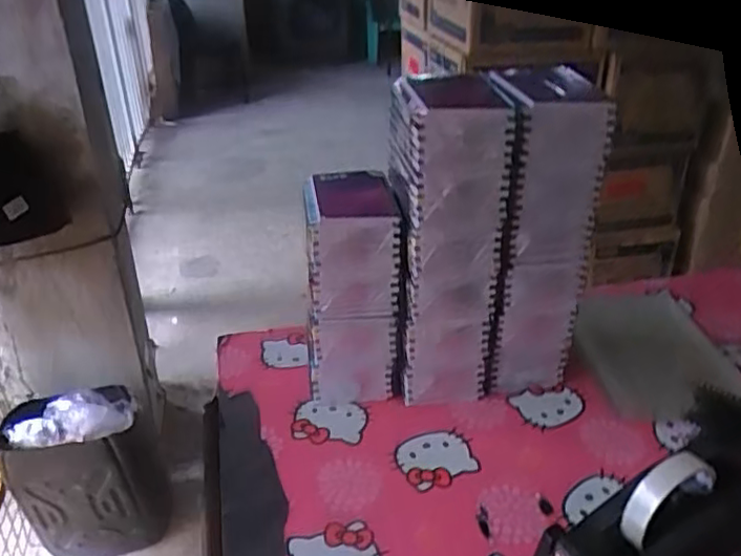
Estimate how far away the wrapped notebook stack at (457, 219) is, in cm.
71.5
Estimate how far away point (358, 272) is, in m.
0.698
